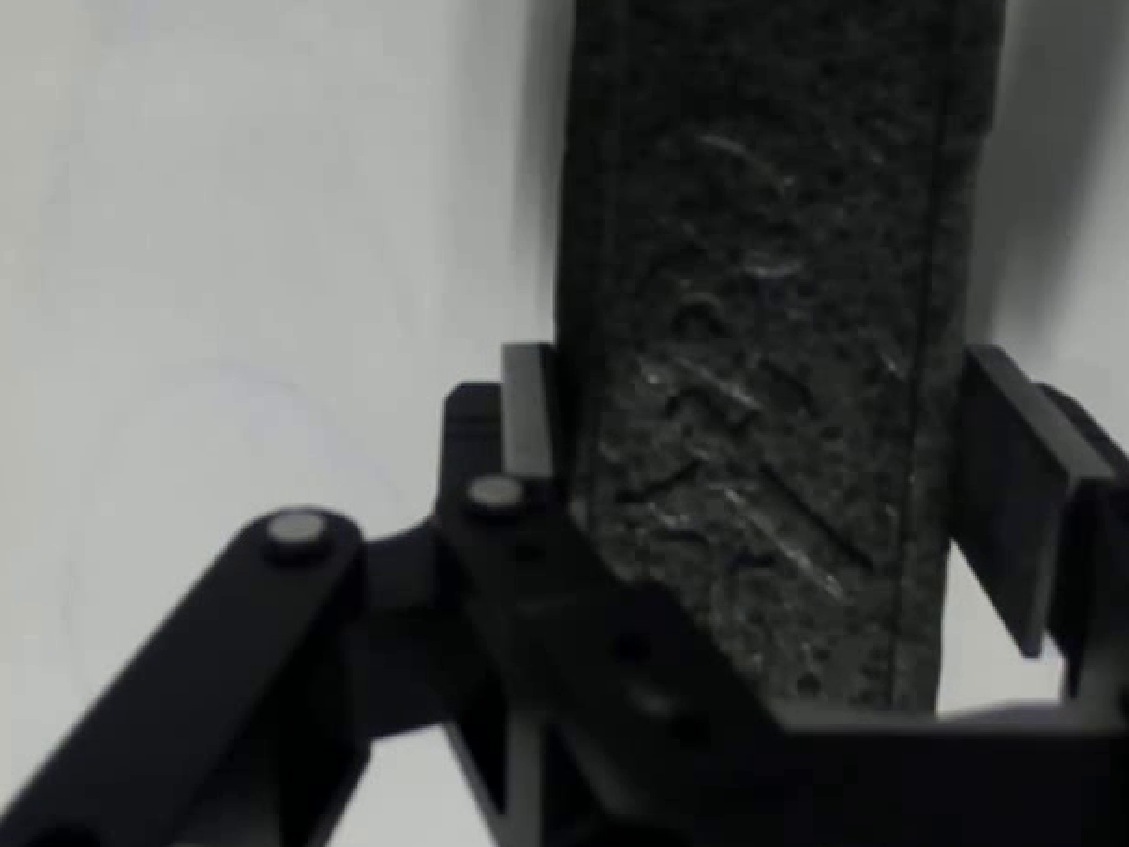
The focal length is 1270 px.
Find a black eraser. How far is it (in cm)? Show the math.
Location: (778, 153)
Endpoints: (557, 280), (963, 309)
Apparent span = sqrt((963 - 557)^2 + (309 - 280)^2) = 407 px
Real span ≈ 4.9 cm
Depth = focal length * real span / apparent span = 1270 * 4.9 / 407 = 15.3 cm
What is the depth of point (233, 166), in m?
0.19
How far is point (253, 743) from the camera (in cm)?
9.7
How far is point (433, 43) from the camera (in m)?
0.18
